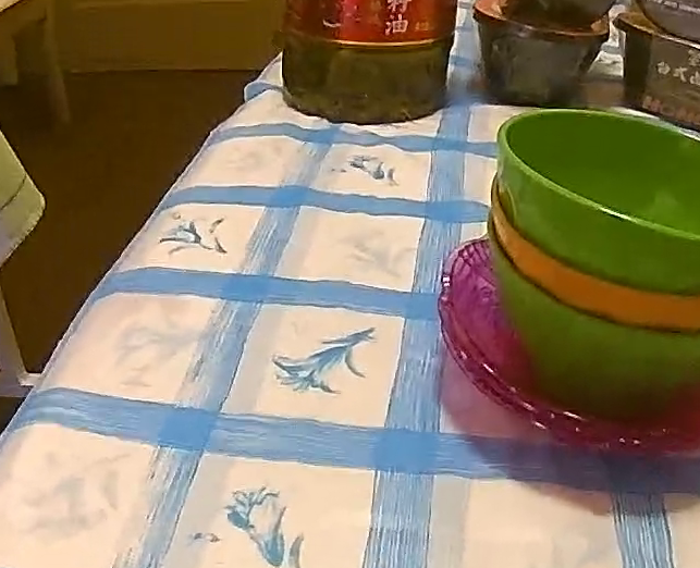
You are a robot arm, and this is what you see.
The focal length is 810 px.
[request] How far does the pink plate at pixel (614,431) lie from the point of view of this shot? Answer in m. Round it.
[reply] 0.34
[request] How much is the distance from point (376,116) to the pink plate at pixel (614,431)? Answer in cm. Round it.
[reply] 44
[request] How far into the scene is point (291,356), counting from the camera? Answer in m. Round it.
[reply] 0.44
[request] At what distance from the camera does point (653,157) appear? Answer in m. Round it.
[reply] 0.41
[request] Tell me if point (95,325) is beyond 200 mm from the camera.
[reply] yes
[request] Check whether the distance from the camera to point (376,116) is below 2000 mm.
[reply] yes
